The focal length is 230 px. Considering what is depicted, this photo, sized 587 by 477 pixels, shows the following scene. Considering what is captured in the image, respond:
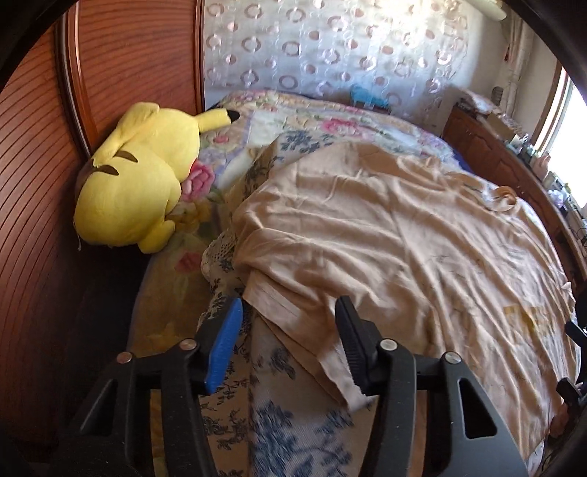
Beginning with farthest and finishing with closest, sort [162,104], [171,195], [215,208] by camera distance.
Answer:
[162,104] > [215,208] > [171,195]

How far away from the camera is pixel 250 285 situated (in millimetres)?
143

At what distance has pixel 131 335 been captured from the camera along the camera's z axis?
31.0 centimetres

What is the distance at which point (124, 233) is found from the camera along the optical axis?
33.7 cm

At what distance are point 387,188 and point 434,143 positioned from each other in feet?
4.146

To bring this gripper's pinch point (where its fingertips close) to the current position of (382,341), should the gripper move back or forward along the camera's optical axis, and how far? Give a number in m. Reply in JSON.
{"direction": "back", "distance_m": 0.055}

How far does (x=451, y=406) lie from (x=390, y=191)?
0.207 m

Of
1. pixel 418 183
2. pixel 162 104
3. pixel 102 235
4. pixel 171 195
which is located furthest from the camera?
pixel 162 104

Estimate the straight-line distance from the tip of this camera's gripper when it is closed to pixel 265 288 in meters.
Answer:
0.020

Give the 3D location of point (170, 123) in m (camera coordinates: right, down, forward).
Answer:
(-0.266, -0.278, 0.403)

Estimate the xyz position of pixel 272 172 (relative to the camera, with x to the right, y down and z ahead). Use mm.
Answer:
(-16, -73, 212)

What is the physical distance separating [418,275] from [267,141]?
673mm

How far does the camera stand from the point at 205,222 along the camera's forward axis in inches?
18.00

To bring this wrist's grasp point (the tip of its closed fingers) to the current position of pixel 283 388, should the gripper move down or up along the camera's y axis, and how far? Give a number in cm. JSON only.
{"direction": "down", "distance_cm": 4.3}

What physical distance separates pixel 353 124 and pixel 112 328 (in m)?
1.182

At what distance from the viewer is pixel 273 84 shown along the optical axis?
1.506 m

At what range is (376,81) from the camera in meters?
1.399

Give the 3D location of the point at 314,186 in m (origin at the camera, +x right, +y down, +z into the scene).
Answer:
(0.024, -0.056, 0.205)

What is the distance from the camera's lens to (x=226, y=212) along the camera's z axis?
0.468m

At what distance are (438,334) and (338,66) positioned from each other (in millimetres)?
1953

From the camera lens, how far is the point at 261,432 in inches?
3.58

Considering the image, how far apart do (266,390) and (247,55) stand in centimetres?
200.9

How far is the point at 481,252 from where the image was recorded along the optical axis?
7.15 inches

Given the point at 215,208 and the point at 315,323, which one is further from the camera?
the point at 215,208

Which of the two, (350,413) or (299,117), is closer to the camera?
(350,413)

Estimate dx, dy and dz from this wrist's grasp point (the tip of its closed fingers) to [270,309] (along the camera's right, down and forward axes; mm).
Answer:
(-10, 3, 3)
